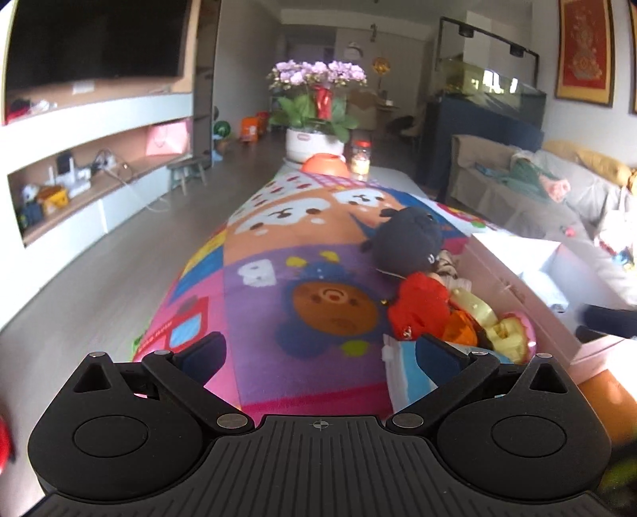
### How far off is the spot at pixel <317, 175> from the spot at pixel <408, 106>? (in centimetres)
491.4 cm.

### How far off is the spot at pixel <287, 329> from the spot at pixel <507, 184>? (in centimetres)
159.1 cm.

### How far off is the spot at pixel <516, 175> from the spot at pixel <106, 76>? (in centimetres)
244.0 cm.

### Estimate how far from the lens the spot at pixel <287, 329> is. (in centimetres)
24.3 cm.

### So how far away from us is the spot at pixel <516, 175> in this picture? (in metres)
1.370 m.

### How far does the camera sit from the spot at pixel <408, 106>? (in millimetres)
4536 mm.

